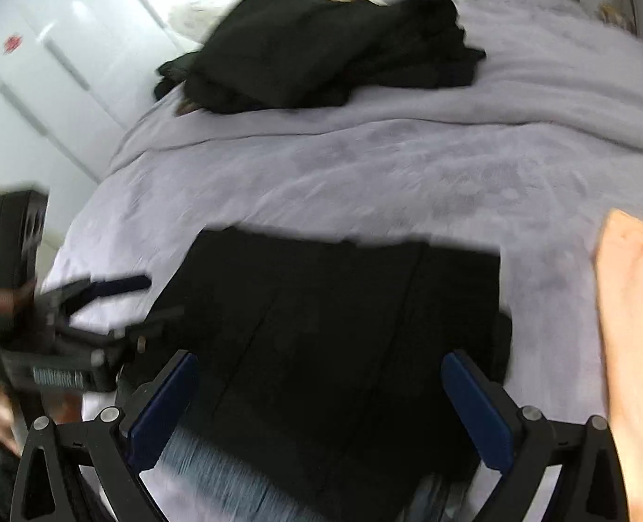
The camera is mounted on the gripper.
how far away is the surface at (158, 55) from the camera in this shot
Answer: Roughly 132.0cm
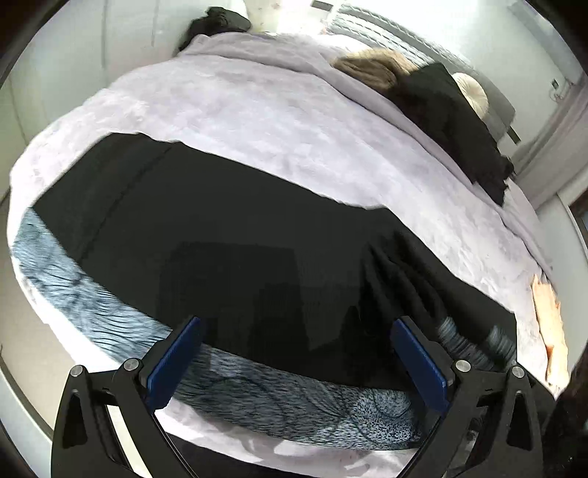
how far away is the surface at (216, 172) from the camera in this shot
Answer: Roughly 18.7cm
